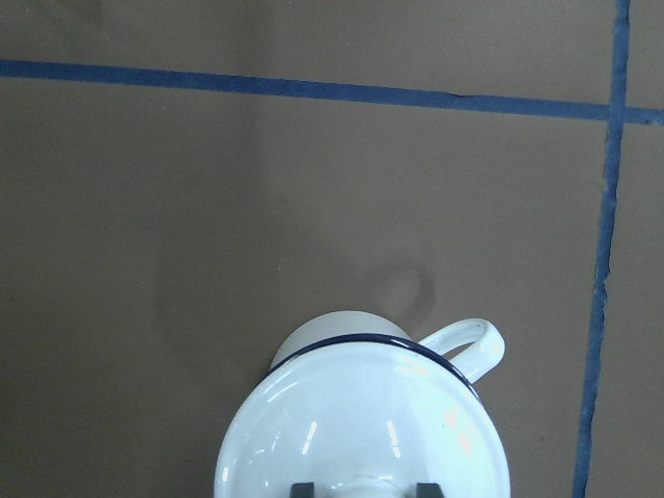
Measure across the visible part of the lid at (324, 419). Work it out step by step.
Physical span ~ 9.3 cm
Opposite edges: (233, 419), (489, 419)
Span in the image = 489 - 233 = 256 px
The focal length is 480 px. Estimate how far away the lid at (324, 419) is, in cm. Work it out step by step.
Distance = focal length * physical span / span in the image = 480 * 9.3 / 256 = 17.4 cm
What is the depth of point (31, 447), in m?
0.287
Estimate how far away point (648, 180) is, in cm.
28.7
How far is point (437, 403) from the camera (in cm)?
17.1
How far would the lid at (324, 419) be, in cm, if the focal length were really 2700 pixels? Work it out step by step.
Distance = focal length * physical span / span in the image = 2700 * 9.3 / 256 = 98.1 cm
